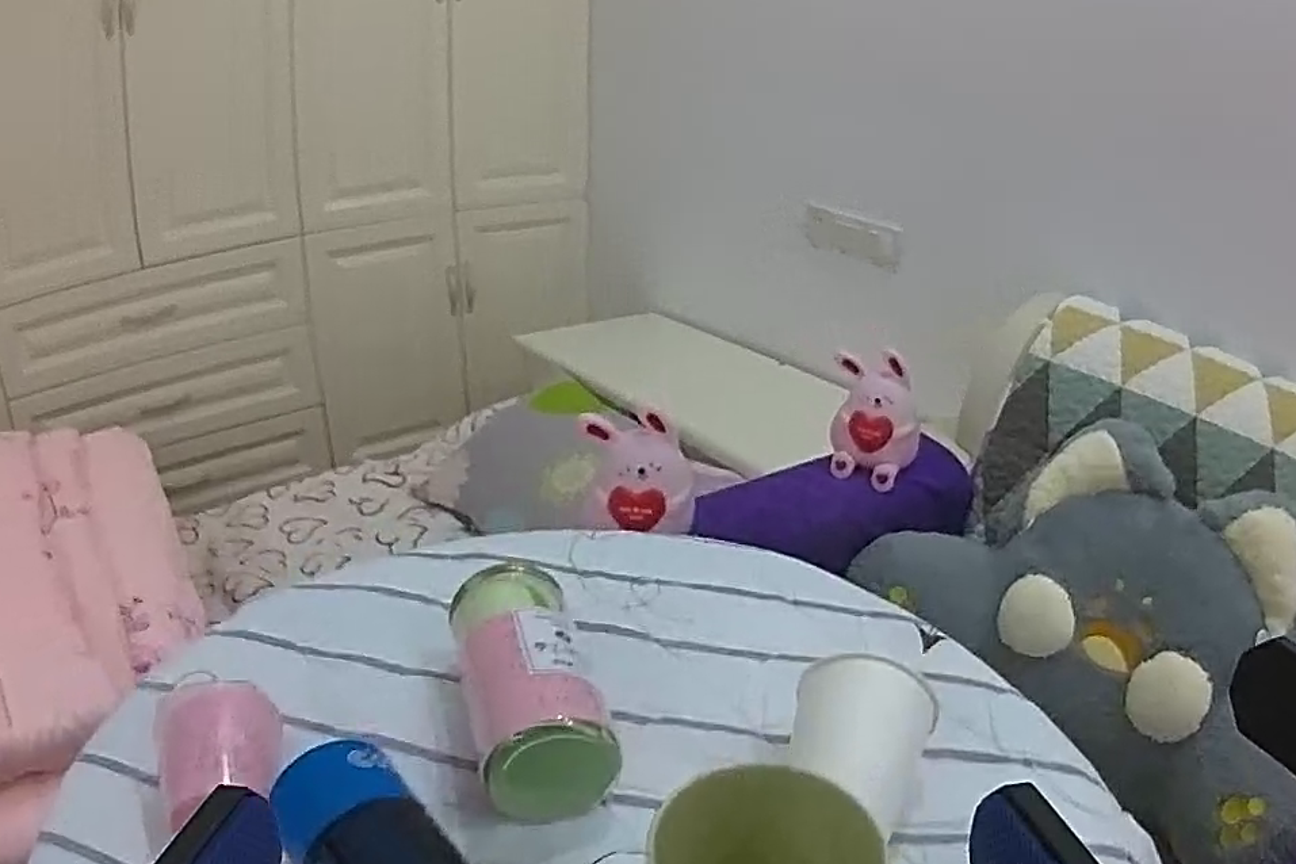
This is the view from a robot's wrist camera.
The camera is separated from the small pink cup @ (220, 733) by 34.6 centimetres.
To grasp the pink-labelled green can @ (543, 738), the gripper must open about 5.8 centimetres.
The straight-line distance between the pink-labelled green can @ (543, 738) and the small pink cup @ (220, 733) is 15.1 centimetres.
